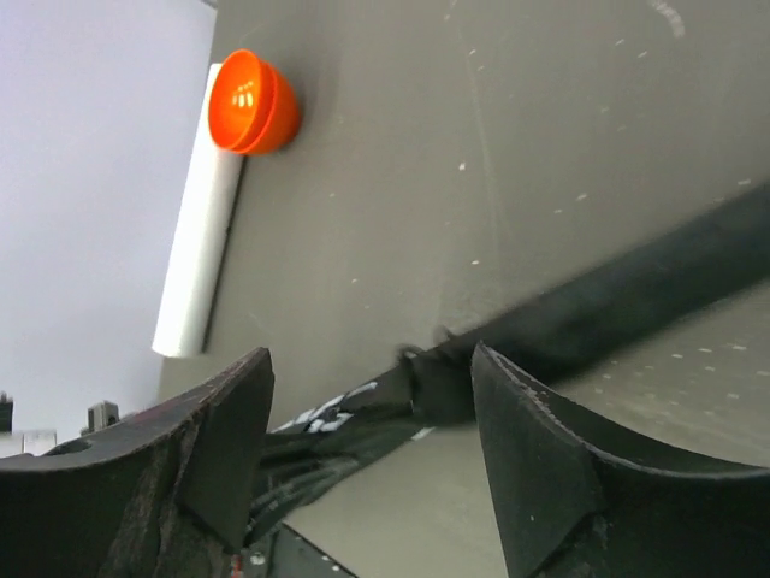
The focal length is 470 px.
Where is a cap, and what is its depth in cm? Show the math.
Location: (250, 102)
Edge pixels: (254, 53), (254, 154)
Apparent size = 154 - 53 = 101 px
True size ≈ 10.9 cm
Depth = focal length * true size / apparent size = 470 * 10.9 / 101 = 50.7 cm
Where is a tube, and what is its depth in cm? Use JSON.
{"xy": [199, 259], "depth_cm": 64.0}
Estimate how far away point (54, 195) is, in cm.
67.4
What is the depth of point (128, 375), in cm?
78.5
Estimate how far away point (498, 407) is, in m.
0.119
